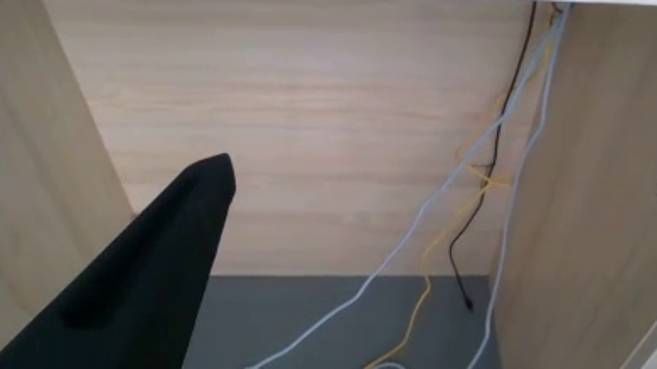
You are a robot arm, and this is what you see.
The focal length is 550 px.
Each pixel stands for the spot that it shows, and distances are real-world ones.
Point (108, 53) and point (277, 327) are 0.60 m apart.
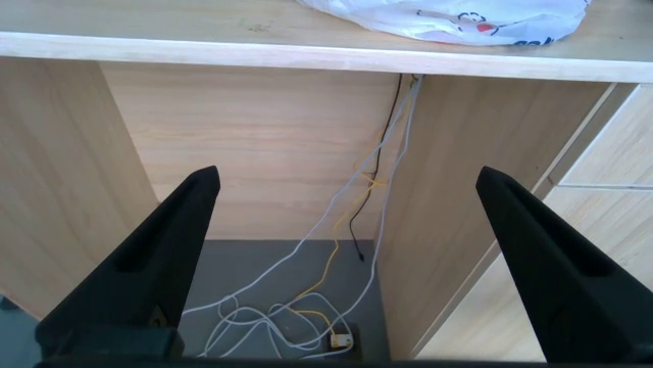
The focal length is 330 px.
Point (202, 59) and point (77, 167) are 0.59 m apart.
